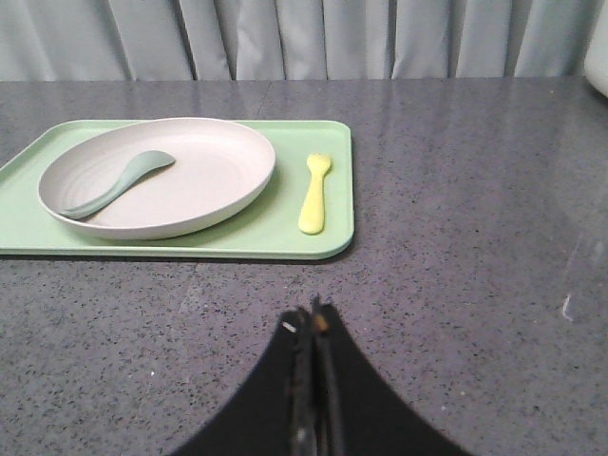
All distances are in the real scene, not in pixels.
The Euclidean distance from point <165, 434> to point <63, 376> measures 0.085 meters.
The camera is separated from point <444, 416> by 0.266 meters.
Out of point <448, 207> and point <165, 434>, the one further from the camera is point <448, 207>.
Ranking point <161, 277> and point <63, 376> by depth, the farther comes out as point <161, 277>.
In camera coordinates, point <136, 386> has a depth of 0.291 meters.
Point <123, 336> lies at roughly 0.324 meters from the camera.
